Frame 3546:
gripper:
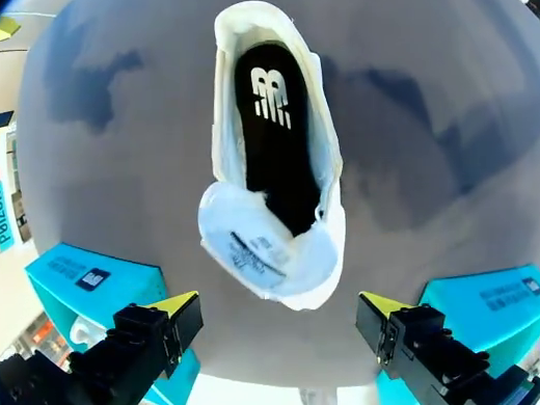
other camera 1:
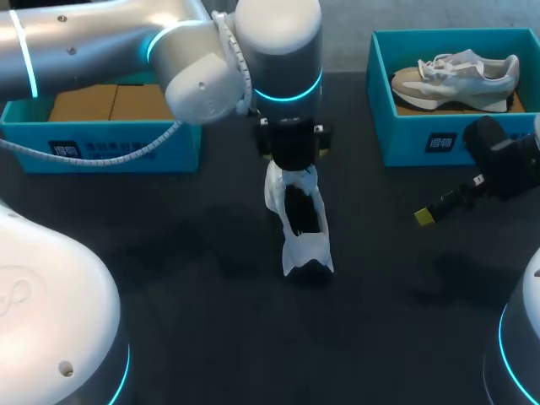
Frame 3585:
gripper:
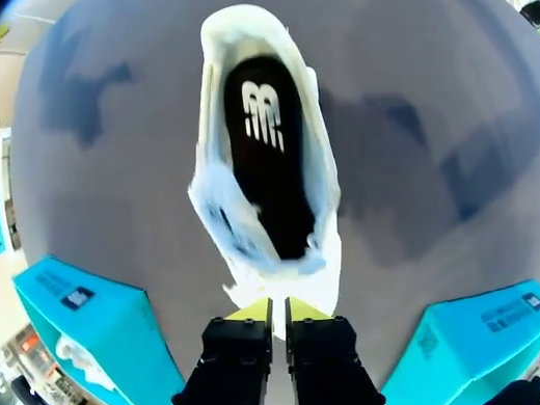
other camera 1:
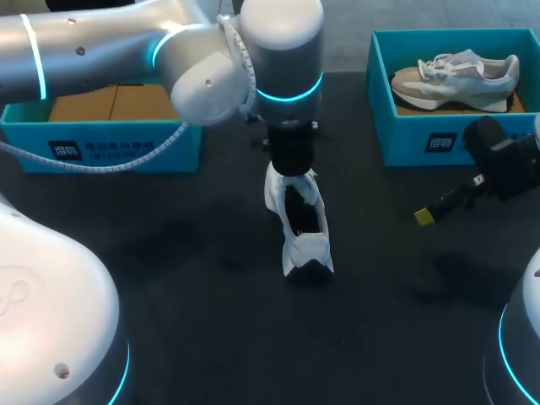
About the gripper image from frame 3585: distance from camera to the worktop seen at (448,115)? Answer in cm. 17.4
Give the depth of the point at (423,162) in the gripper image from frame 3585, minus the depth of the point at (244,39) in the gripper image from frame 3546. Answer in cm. 6.4
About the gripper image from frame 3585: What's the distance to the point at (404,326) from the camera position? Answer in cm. 23.4
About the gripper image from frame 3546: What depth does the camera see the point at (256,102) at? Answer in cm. 17.9
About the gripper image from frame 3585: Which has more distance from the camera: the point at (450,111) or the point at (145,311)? point at (145,311)
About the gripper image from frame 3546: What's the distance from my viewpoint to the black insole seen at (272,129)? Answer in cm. 18.6
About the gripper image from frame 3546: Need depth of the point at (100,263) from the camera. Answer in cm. 29.8
